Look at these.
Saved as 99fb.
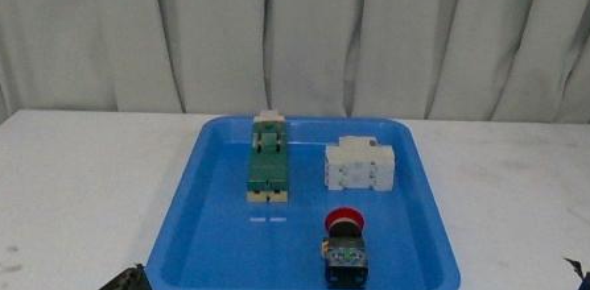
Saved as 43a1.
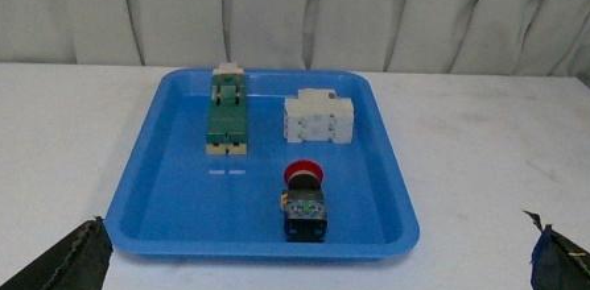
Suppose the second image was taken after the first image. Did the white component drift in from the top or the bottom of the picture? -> the bottom
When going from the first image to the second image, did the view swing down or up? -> down
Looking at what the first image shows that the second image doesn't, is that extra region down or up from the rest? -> up
